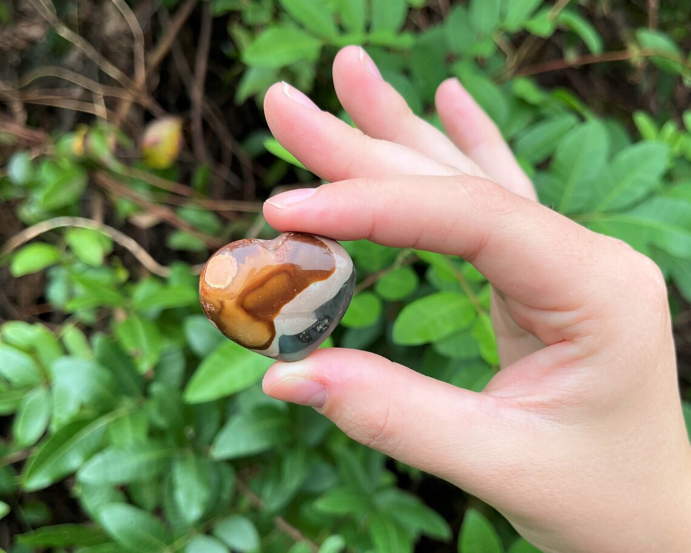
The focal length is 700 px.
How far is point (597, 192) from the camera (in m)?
0.235
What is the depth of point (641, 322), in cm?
16.6
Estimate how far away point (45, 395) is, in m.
0.242
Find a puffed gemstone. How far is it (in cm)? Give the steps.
Location: (277, 293)
Endpoints: (200, 300), (354, 285)
Size in pixels = sqrt((354 - 200)^2 + (300 - 285)^2) = 155 px
True size: about 3.7 cm
Depth = focal length * true size / size in pixels = 700 * 3.7 / 155 = 16.7 cm
